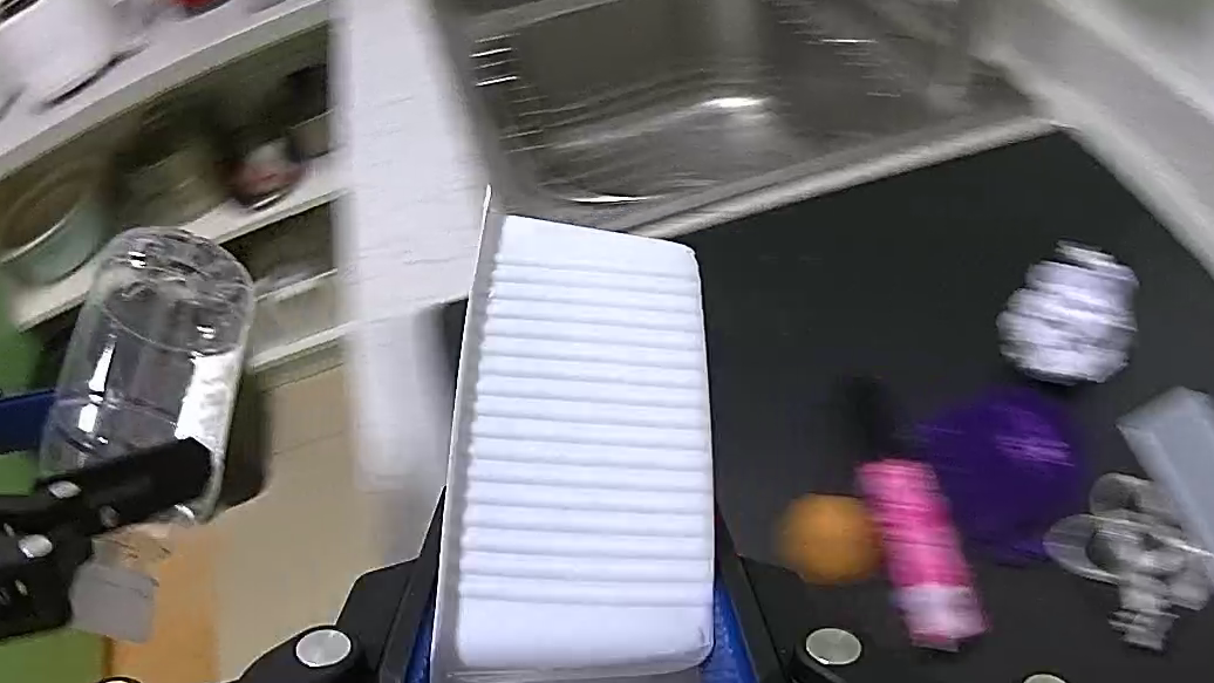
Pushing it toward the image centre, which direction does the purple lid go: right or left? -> left
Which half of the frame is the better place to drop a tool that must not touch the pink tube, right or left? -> left
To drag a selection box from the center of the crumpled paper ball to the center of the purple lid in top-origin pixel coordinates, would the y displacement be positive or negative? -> positive
